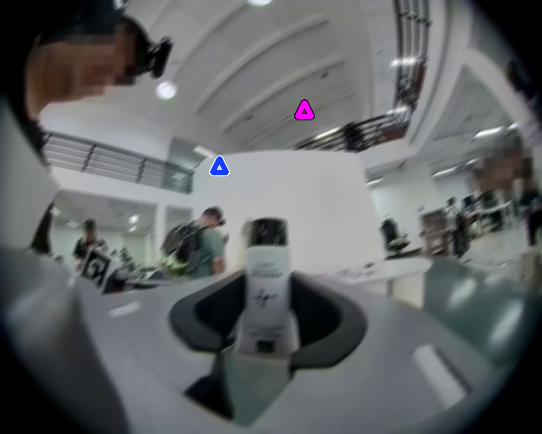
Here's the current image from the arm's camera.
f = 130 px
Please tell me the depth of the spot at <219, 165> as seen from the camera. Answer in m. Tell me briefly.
Close to 2.85 metres.
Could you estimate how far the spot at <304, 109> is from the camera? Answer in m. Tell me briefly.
I'd say 4.19 metres.
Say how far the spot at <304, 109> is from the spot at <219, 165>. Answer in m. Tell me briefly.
approx 4.18 metres
